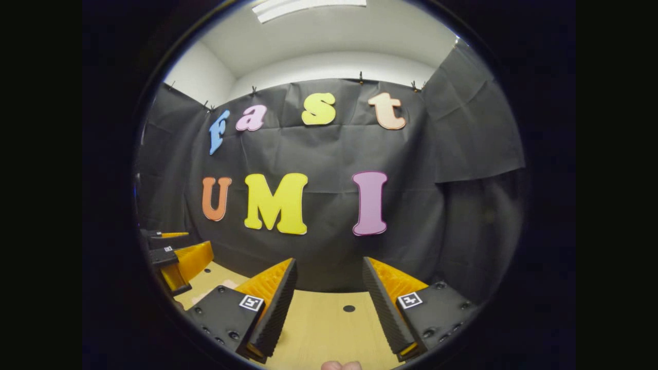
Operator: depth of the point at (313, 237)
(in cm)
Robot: around 80.9 cm
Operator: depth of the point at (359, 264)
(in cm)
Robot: around 80.4 cm
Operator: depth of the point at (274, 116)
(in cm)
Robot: around 90.2 cm
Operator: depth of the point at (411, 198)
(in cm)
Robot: around 78.9 cm
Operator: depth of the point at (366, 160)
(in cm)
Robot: around 79.4 cm
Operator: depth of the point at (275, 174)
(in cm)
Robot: around 85.0 cm
